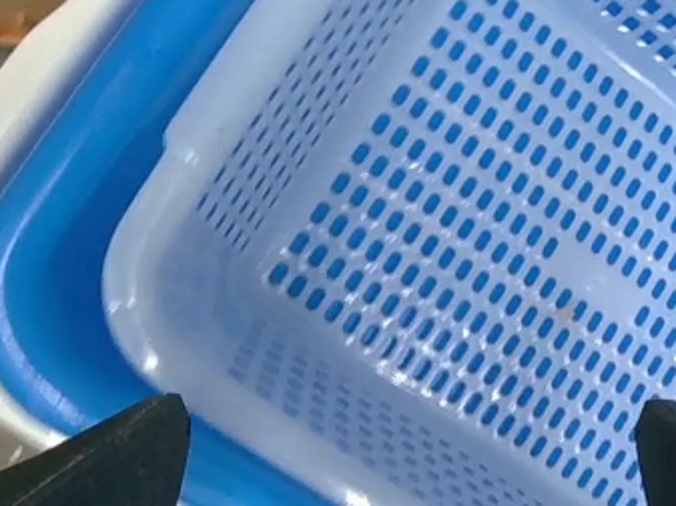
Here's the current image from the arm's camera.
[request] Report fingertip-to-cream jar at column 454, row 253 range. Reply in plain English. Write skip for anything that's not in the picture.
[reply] skip
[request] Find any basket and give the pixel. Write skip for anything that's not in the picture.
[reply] column 590, row 268
